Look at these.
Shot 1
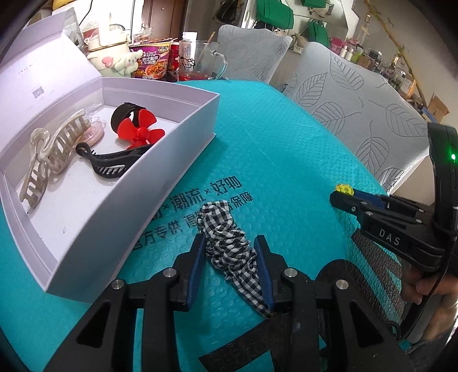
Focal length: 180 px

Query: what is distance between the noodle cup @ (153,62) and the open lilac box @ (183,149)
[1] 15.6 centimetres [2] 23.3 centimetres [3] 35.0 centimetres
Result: 3
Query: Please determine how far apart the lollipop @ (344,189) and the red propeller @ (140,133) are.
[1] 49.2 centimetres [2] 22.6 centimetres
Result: 2
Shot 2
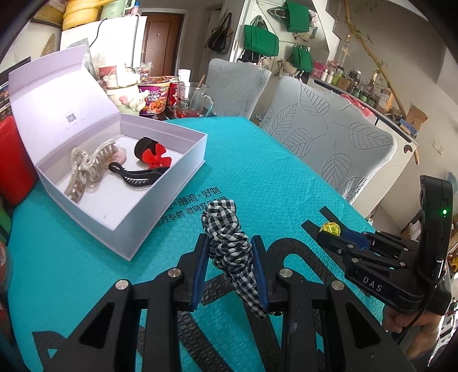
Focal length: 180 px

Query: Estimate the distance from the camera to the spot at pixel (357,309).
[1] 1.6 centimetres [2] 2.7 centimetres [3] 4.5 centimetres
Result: 3
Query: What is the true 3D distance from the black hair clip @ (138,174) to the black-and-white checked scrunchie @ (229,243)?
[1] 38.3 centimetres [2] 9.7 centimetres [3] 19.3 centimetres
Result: 3
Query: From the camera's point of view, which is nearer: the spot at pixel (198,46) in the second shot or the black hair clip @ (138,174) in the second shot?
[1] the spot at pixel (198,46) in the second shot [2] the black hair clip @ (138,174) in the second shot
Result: 2
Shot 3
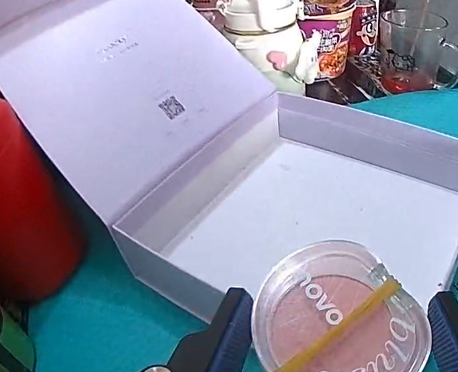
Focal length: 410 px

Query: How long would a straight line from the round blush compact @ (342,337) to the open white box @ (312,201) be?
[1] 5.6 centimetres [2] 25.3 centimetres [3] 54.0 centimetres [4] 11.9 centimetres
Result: 2
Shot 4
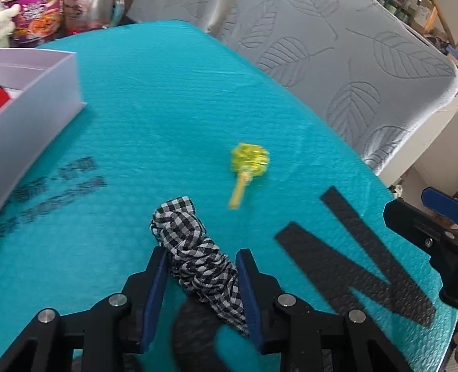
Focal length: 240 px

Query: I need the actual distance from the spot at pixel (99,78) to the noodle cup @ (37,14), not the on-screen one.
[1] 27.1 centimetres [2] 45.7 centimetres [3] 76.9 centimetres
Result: 1
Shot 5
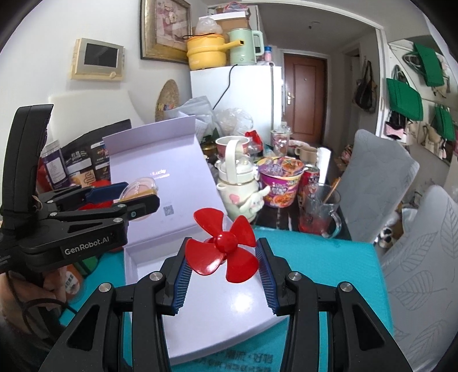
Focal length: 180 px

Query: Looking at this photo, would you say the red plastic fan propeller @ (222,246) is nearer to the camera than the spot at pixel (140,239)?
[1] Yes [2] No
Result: 1
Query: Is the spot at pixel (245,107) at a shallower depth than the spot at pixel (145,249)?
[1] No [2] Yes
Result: 1
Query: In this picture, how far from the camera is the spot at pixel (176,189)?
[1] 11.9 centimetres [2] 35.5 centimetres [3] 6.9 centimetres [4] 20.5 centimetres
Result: 2
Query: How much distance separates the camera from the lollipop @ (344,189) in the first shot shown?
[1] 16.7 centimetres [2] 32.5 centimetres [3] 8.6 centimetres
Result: 1
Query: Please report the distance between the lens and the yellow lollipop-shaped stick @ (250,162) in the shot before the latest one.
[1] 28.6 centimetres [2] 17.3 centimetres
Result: 2
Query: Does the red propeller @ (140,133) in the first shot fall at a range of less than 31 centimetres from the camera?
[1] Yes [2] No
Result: 1
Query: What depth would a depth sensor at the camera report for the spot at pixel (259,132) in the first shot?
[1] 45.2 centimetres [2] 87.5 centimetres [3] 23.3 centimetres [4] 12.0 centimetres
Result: 3
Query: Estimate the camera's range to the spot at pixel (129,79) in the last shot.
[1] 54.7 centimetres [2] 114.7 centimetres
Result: 1
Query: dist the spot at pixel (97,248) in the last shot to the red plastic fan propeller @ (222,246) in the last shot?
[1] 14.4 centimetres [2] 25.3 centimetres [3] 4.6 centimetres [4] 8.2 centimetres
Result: 4
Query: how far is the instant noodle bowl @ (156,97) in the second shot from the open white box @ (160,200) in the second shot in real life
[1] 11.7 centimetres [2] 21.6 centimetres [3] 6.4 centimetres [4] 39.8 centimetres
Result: 4
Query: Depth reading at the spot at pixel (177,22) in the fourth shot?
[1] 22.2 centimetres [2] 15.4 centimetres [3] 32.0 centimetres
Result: 3
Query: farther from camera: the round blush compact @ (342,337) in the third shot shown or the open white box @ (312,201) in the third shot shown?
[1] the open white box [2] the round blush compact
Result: 1
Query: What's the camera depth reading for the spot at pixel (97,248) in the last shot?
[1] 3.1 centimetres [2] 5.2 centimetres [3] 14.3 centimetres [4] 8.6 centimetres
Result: 4
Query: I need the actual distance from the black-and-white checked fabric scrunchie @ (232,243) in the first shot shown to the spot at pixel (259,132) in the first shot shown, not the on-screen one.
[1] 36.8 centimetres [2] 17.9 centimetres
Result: 2
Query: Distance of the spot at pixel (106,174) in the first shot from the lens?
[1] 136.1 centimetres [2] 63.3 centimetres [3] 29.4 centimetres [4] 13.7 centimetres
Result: 4
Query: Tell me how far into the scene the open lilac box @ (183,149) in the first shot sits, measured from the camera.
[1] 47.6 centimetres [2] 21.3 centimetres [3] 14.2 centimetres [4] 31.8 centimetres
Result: 3
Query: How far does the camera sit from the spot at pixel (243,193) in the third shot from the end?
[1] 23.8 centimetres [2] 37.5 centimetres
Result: 2
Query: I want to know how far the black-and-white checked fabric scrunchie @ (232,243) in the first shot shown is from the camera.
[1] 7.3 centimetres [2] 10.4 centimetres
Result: 2
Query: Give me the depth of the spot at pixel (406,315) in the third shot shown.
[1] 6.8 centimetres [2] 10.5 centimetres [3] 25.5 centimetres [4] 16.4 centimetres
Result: 2
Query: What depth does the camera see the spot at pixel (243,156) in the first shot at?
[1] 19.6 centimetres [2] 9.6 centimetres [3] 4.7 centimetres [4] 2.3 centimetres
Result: 1
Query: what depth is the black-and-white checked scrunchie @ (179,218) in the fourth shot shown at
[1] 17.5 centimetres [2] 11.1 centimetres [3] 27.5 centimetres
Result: 2
